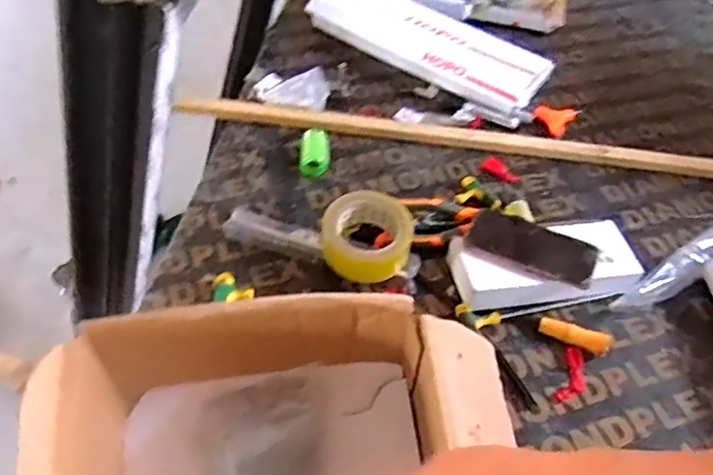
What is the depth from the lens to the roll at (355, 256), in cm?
75.6
